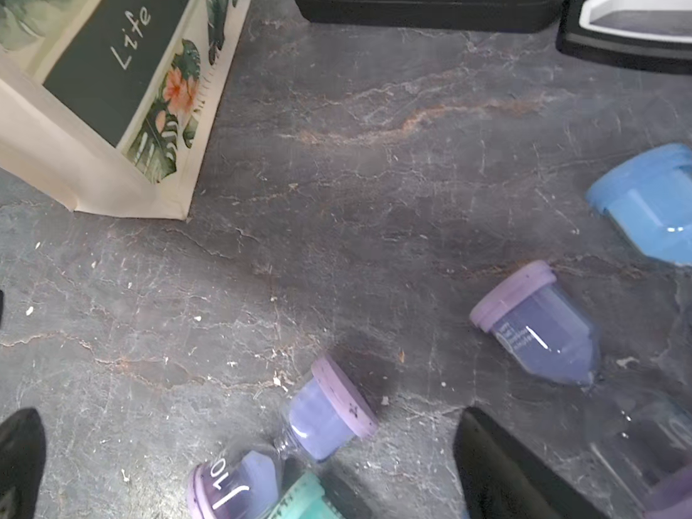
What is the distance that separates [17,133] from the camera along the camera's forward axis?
0.23 metres

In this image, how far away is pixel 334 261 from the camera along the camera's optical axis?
0.28 metres

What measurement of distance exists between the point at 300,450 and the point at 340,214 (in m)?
0.14

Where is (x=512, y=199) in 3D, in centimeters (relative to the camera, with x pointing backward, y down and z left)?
(-27.6, -3.5, -9.5)

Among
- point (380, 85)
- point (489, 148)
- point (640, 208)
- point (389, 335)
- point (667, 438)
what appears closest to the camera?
point (667, 438)

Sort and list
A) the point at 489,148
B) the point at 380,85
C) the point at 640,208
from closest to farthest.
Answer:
the point at 640,208
the point at 489,148
the point at 380,85

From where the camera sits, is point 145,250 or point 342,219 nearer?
point 342,219

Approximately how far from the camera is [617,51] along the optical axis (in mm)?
278

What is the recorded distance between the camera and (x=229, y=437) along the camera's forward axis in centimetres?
26.5

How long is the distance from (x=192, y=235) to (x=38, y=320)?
6.19 inches

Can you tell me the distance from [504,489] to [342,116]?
26.8cm

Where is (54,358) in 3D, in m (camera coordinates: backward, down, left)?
(-0.306, 0.076, 0.233)

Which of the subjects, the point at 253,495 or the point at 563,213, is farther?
the point at 563,213

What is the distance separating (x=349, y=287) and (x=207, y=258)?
0.11m

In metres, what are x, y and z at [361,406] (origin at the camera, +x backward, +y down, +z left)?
(-0.224, 0.066, -0.005)

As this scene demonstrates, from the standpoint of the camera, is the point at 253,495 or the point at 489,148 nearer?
the point at 253,495

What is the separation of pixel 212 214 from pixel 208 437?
14.6 centimetres

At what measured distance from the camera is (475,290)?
0.868ft

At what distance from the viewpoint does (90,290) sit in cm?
31.9

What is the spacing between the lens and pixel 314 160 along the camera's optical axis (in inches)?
12.25

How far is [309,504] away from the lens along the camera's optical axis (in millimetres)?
216

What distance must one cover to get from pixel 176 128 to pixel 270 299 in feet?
0.47

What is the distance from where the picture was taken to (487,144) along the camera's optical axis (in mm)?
289
